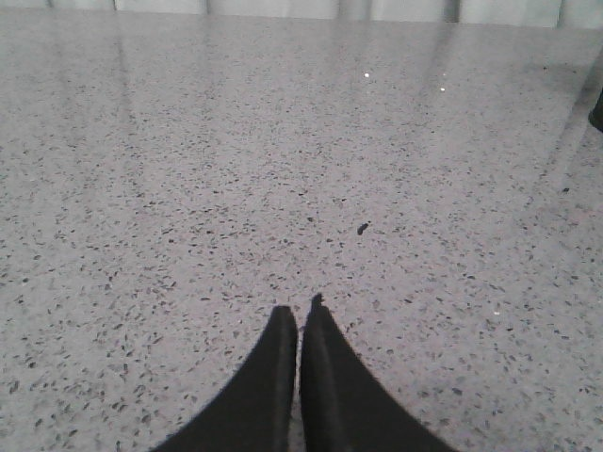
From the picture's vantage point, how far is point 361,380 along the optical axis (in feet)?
0.262

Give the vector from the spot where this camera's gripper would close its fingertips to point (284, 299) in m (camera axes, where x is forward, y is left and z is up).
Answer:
(0.068, 0.007, -0.004)

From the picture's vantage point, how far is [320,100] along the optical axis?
35.9 cm

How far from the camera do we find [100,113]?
1.042 feet

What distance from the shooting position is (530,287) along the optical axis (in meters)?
0.198

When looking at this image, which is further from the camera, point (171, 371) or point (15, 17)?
point (15, 17)

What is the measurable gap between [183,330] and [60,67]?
31.0 cm

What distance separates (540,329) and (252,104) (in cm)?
24.1

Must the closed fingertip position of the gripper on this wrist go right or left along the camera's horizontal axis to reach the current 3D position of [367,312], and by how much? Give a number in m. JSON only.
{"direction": "right", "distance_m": 0.026}

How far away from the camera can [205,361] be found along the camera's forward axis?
160 mm

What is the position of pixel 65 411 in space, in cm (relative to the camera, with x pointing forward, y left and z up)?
(14.2, 7.2, -6.2)

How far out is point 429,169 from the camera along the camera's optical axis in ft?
0.912

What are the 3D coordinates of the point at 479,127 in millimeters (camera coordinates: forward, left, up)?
(332, -126, 57)

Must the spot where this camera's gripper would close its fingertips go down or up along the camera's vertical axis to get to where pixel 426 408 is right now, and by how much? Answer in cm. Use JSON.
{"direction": "down", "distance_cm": 3.1}

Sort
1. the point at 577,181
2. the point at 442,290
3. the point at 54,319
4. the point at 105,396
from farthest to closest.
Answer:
the point at 577,181, the point at 442,290, the point at 54,319, the point at 105,396

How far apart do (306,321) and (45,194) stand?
0.188m

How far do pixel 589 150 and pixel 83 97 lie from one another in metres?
0.351

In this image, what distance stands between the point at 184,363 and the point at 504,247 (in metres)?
0.152

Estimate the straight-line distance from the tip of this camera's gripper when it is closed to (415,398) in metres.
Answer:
0.060

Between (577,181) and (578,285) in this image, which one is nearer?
(578,285)

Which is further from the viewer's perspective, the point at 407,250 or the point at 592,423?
the point at 407,250

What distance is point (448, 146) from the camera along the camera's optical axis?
30.4 centimetres

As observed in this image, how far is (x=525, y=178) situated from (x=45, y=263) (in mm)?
253

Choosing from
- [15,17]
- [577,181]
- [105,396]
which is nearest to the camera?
[105,396]

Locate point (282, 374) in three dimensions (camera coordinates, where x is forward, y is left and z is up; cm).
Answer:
(8.1, 0.3, -2.9)

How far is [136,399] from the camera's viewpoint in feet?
0.481

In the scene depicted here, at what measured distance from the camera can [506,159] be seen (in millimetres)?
293
